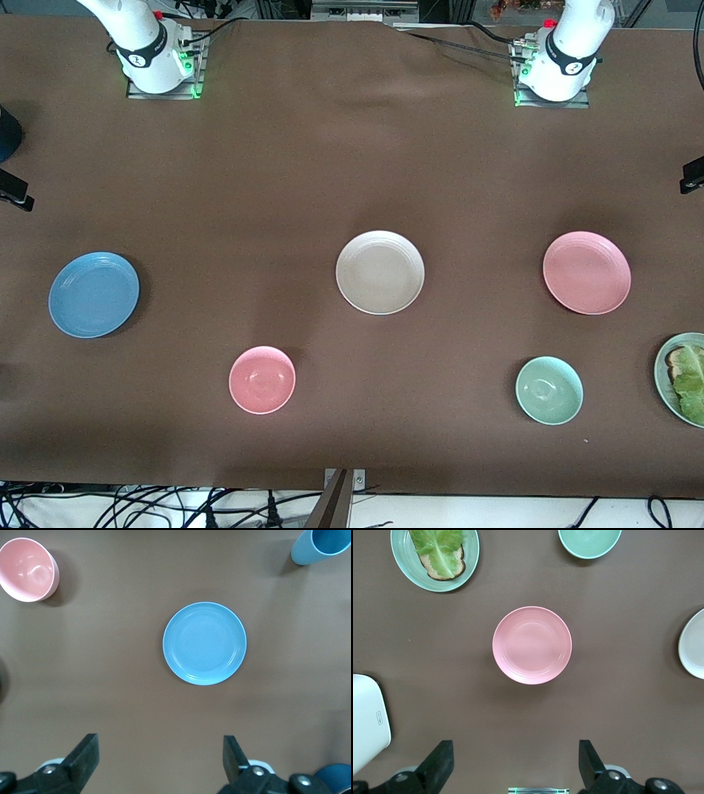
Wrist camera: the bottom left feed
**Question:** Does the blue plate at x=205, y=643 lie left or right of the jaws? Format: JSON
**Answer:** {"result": "right"}

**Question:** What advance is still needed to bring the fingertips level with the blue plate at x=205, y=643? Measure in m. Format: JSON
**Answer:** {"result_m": 0.371}

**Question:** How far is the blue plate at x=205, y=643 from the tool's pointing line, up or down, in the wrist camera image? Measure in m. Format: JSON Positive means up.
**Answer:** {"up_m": 0.066}

